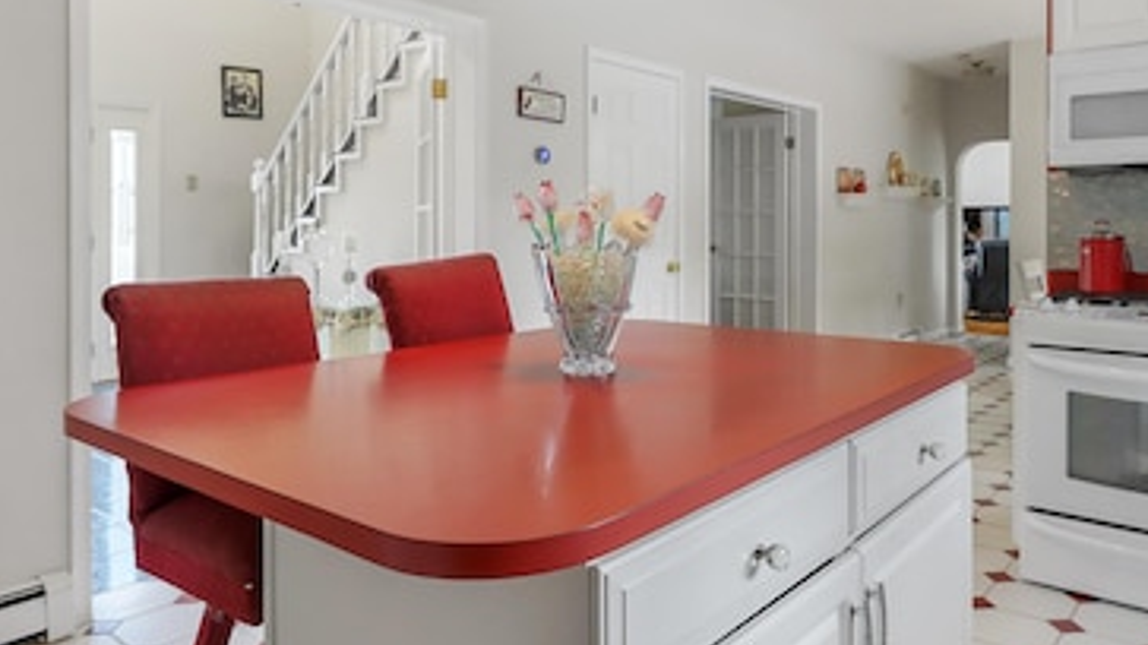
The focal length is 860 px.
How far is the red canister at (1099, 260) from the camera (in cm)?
304.1
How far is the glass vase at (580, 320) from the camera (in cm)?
153.8
